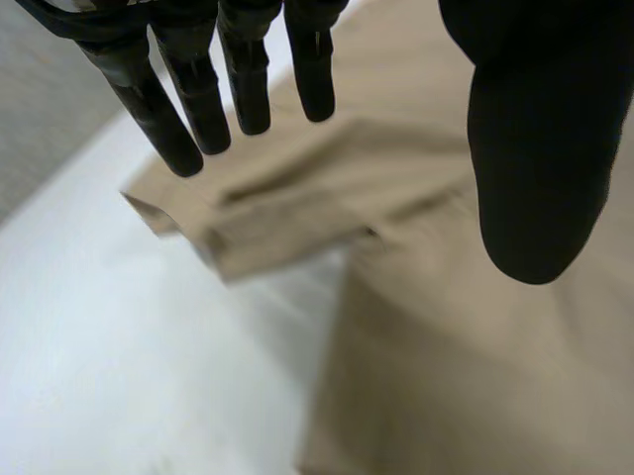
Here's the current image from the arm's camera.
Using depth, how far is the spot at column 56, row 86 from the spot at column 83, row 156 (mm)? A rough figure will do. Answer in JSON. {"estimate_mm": 111}
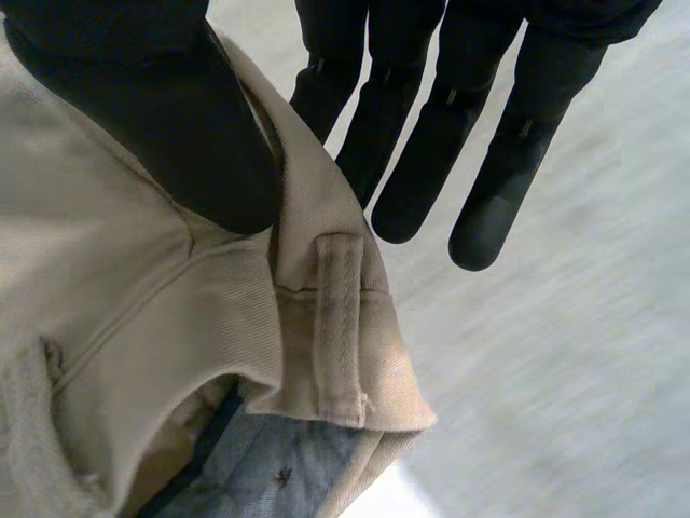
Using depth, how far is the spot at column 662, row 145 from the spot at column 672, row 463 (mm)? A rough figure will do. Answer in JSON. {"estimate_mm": 346}
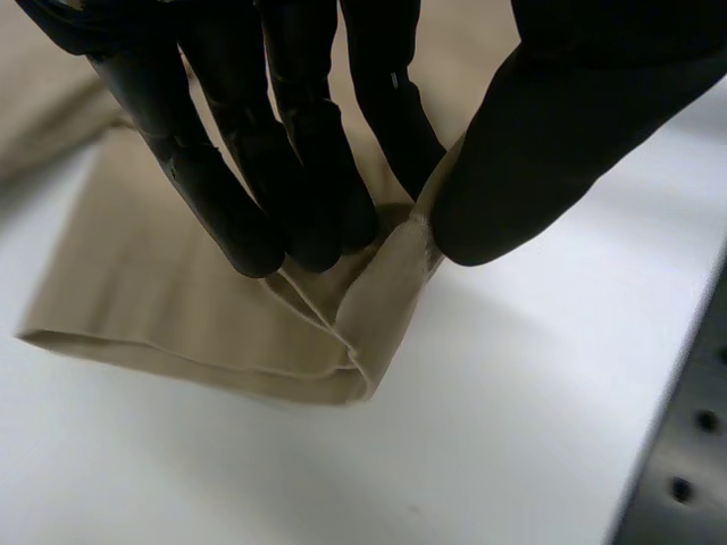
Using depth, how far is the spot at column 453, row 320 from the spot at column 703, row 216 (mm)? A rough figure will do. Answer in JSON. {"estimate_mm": 146}
